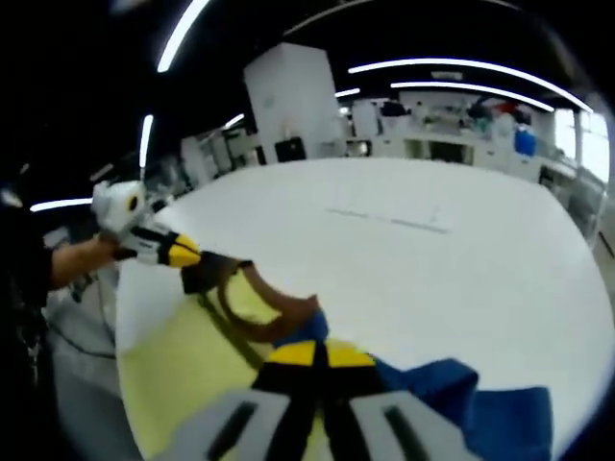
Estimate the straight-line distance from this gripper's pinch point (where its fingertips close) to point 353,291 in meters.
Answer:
0.125

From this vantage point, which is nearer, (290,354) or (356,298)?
(290,354)

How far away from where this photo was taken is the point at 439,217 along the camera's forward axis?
33.7cm

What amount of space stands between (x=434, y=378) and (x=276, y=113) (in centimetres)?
346.2

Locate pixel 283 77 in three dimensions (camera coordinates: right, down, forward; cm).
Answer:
(-48.9, -263.9, 227.4)

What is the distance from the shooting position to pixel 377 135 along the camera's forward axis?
6.643 feet

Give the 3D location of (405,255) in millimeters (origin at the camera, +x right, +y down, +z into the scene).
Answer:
(133, 12, 277)

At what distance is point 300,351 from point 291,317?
1.52 inches

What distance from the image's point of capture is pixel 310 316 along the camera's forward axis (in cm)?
13.0

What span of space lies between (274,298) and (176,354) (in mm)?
199

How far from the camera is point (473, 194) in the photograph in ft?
1.263

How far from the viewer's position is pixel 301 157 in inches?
104.19

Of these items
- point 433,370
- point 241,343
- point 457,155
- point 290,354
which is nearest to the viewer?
point 290,354

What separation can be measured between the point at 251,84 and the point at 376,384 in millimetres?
4041

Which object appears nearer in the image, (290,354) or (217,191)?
(290,354)

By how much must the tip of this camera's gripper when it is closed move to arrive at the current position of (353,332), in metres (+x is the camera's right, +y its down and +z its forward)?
(0.029, 0.035, 0.071)

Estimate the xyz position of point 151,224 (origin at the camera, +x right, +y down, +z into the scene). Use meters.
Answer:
(-0.262, -0.038, 0.244)

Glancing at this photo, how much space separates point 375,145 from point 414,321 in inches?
93.06

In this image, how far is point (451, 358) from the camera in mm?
125

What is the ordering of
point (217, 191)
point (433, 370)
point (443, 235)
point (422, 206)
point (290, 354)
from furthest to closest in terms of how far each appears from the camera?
point (217, 191), point (422, 206), point (443, 235), point (433, 370), point (290, 354)

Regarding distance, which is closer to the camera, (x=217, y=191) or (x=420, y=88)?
(x=217, y=191)

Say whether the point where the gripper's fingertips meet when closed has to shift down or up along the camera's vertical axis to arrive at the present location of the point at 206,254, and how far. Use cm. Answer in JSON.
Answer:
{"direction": "up", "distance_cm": 4.6}

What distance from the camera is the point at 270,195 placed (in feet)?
2.280

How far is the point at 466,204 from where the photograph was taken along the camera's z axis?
35.4 centimetres

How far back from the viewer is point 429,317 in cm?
18.6

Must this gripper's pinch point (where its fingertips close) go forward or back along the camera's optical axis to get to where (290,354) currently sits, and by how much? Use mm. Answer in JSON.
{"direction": "back", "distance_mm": 31}

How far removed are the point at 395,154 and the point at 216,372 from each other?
2.405 metres
